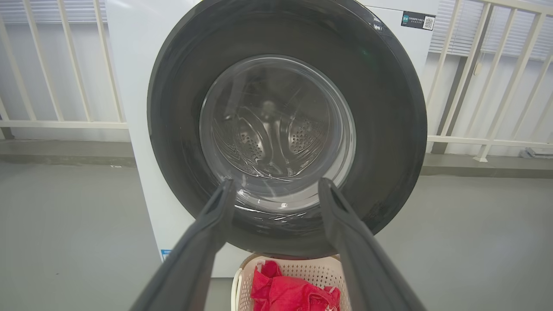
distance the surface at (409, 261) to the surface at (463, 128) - 114 cm
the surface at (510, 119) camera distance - 136 cm
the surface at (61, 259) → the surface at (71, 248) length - 4 cm
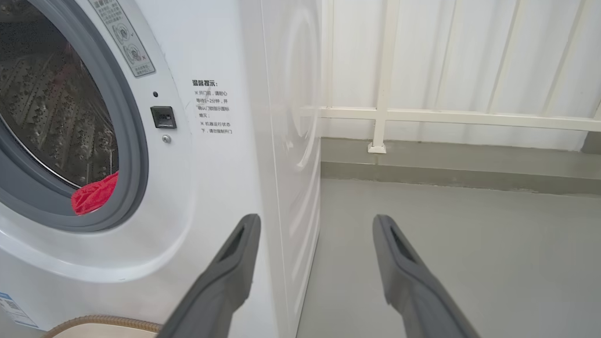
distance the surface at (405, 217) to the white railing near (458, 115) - 51 cm
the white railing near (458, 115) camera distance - 114 cm
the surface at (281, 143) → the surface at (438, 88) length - 103 cm
